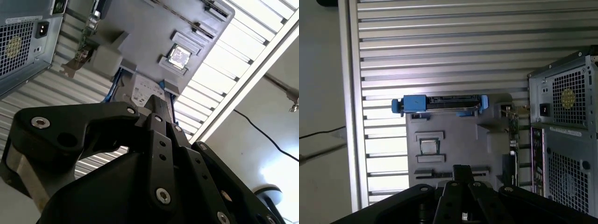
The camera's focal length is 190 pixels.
The surface at 585,184 sits 23.1 cm from the camera.
The grey holder at 452,138 sits 37.1 cm from the camera.
The camera sees the ram at 432,175 at a depth of 35.9 cm.
The scene depth at the surface at 326,12 is 118.3 cm.
The distance between the lens and the surface at 351,38 is 38.1 cm.
